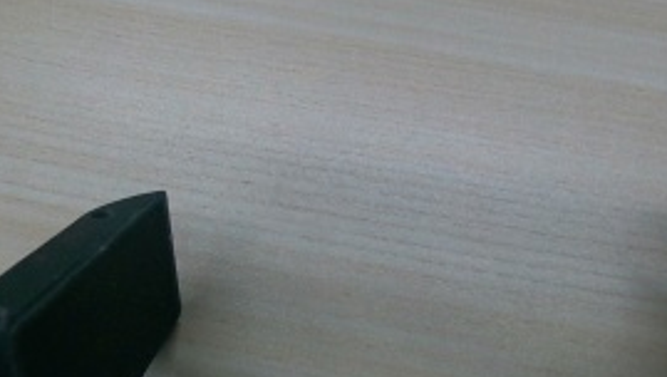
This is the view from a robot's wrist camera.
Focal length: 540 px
The range from the camera to the spot at pixel 30,137 is 15.3 cm.
The photo places the spot at pixel 648,152 at a depth of 13.6 cm.
The distance from the camera to the spot at pixel 100,112 is 15.5 cm.
Relative to the camera, the spot at pixel 464,100 sits at a depth of 14.7 cm.
The spot at pixel 288,117 and the spot at pixel 464,100 sit about 4.9 cm from each other.
The spot at pixel 447,179 sits 13.7 cm from the camera.
